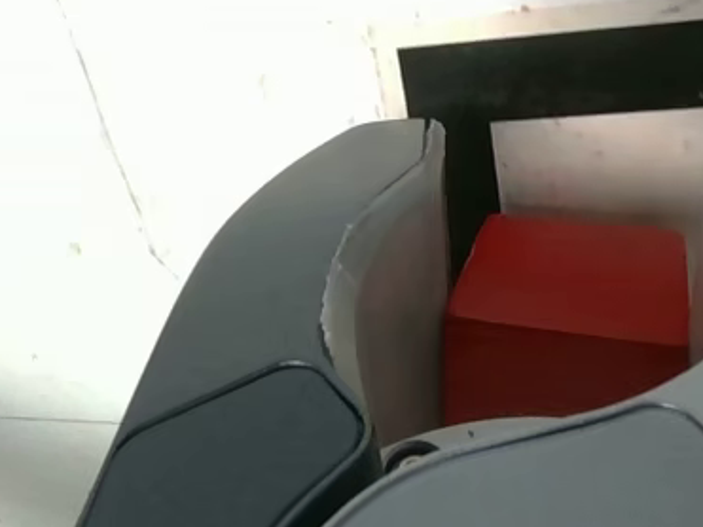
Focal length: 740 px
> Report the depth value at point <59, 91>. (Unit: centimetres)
18.9 centimetres.
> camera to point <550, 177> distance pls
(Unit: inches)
6.3 inches.
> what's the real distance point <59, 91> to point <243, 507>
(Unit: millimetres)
152 millimetres.
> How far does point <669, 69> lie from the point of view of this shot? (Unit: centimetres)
14.0 centimetres.
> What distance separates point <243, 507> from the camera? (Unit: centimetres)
6.6 centimetres.
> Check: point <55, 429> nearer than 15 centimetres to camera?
No.
